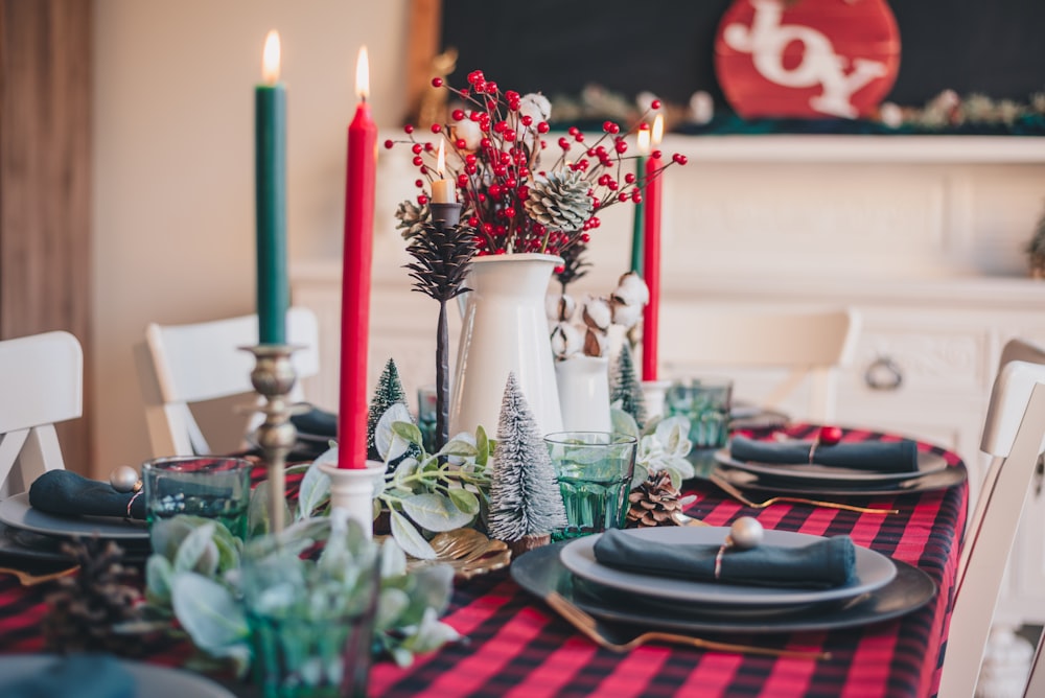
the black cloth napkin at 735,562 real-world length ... 185 mm
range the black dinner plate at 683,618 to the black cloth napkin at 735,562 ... 62 mm
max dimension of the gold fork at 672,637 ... 198 mm
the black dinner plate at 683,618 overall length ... 285 mm
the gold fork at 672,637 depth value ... 1098 mm
